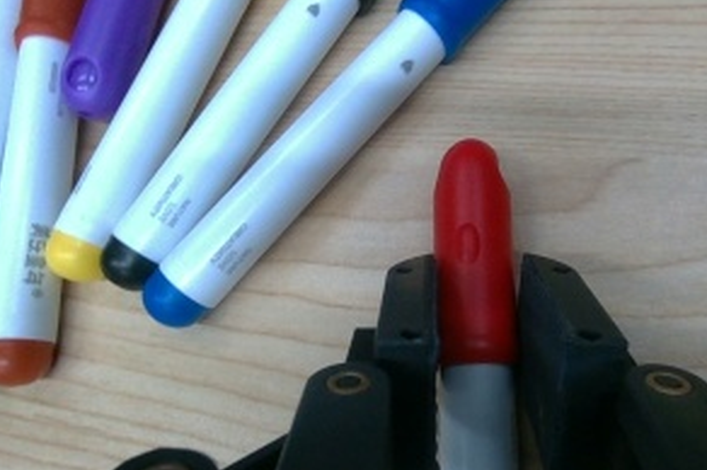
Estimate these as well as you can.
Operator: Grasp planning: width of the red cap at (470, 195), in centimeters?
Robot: about 1.3 cm
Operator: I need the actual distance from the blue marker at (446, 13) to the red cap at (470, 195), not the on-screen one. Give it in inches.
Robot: about 2.0 in
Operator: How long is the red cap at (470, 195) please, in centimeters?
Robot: about 4.1 cm
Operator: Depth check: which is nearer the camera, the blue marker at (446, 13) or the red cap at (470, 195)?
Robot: the red cap
